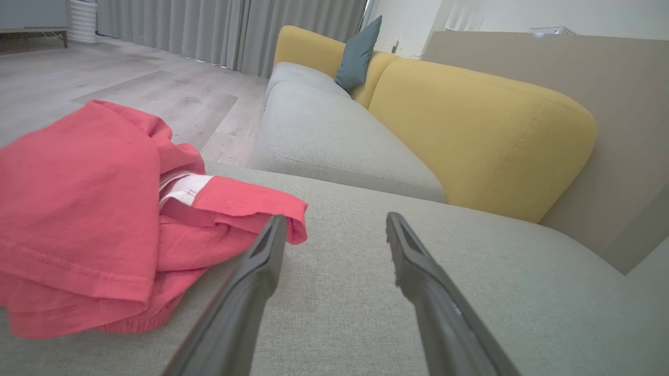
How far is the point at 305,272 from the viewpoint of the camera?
0.267 meters

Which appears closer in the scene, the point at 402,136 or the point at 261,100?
the point at 402,136

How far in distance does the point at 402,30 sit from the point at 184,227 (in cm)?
250.5

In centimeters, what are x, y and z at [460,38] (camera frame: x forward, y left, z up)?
(135.1, -67.9, 87.1)

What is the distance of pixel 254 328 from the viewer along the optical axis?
70mm

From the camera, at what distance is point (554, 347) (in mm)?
278

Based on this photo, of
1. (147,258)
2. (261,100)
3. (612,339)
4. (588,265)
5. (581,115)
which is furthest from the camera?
(261,100)

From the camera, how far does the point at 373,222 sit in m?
0.386

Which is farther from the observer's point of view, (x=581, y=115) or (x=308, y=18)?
(x=308, y=18)

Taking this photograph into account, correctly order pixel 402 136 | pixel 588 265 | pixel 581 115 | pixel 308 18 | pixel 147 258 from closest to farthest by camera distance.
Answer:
pixel 147 258 < pixel 588 265 < pixel 581 115 < pixel 402 136 < pixel 308 18

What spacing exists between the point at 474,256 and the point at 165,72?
2.808 metres

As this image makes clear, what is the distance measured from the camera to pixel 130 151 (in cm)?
21.0

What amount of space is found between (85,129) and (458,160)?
84.9cm

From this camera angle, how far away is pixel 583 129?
645 millimetres

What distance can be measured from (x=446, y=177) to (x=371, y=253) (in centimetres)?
62.1

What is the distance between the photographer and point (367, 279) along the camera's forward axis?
0.925 ft

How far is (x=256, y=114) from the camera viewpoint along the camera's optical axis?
194.0 cm

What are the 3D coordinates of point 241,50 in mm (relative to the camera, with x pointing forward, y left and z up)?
(3199, 1191, 1902)

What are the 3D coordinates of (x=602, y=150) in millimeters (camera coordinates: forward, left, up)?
(688, -761, 139)

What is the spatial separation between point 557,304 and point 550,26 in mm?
1304

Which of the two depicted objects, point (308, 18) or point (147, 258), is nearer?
point (147, 258)

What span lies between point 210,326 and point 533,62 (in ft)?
4.222

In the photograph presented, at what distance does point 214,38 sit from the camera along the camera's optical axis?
120.09 inches
